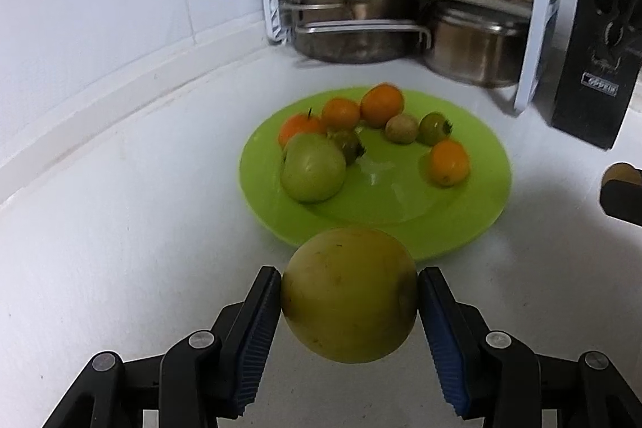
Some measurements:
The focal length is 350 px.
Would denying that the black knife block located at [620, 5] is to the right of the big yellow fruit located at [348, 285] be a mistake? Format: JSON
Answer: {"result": "yes"}
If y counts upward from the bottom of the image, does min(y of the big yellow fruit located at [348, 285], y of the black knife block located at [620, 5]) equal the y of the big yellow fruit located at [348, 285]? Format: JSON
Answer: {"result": "yes"}
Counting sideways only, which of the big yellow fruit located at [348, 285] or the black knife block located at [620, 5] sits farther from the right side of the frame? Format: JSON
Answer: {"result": "the big yellow fruit"}
